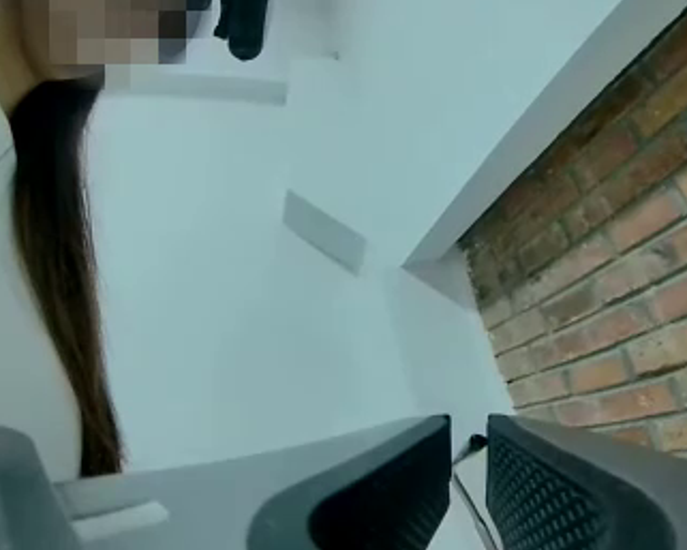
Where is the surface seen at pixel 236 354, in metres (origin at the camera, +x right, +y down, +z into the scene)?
(-0.214, 0.153, 0.668)

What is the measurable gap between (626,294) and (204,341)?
0.752 metres

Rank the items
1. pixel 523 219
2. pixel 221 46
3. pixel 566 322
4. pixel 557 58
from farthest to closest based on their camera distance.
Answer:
pixel 221 46 > pixel 523 219 > pixel 566 322 > pixel 557 58

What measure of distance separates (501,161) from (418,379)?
17.95 inches

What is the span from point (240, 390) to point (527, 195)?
658 mm

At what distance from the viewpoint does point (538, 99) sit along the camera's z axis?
1.033ft

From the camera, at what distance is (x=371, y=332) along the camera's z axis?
0.687 meters

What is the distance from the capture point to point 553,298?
0.470 metres

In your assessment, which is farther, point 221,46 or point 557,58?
point 221,46

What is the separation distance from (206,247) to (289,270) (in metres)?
0.195

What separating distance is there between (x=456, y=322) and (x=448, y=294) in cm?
6.8

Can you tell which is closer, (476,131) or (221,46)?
(476,131)

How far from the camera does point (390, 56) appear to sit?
67.2cm

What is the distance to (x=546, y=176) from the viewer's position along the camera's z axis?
463mm

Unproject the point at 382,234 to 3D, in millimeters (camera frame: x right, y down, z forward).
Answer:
(82, -90, 720)

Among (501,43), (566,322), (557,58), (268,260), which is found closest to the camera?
(557,58)

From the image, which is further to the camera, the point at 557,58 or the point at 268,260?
the point at 268,260

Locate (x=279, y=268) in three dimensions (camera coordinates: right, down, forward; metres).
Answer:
(-0.140, -0.014, 0.745)

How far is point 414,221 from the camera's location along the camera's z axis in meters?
0.618

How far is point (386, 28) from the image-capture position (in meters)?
0.698

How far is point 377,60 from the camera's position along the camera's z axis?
74.1cm

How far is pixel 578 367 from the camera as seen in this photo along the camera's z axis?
419 millimetres

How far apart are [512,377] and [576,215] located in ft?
1.205
